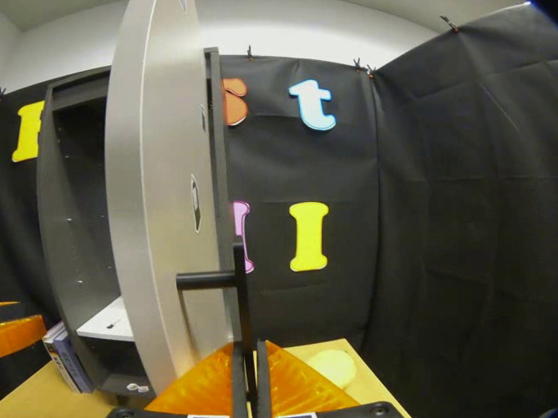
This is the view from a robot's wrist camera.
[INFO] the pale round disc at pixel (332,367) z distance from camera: 564 mm
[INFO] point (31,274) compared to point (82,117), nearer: point (82,117)
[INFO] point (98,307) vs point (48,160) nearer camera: point (48,160)
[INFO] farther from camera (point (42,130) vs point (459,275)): point (459,275)
